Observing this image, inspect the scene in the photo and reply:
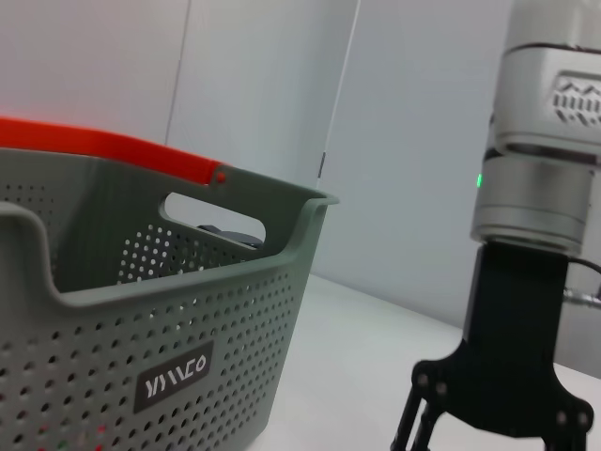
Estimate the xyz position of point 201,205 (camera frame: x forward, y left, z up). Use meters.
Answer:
(0.727, 0.118, 0.030)

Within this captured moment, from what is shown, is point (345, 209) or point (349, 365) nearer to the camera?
point (349, 365)

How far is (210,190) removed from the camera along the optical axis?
0.497m

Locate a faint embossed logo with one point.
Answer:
(575, 100)

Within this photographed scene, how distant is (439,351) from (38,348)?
1.931 ft

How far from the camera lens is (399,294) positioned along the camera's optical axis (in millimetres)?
912

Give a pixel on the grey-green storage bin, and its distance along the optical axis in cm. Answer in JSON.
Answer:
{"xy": [236, 311], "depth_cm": 33.2}

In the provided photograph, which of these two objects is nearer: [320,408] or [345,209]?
[320,408]

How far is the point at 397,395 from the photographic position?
0.570 meters

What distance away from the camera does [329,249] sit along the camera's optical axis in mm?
954

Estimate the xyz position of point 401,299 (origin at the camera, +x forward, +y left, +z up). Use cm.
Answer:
(91.1, -17.0, -11.2)

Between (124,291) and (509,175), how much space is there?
0.173 metres

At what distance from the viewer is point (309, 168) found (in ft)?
3.014

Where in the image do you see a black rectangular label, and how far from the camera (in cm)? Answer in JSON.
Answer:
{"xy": [176, 377], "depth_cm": 29.4}

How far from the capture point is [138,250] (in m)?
0.528

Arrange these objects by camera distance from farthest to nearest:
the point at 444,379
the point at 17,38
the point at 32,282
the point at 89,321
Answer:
the point at 17,38, the point at 444,379, the point at 89,321, the point at 32,282

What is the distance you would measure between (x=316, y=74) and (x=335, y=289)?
33.1 centimetres

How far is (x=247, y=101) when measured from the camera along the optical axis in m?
0.727

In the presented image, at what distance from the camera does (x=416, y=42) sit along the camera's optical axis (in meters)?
0.879

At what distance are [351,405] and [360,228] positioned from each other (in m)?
0.441
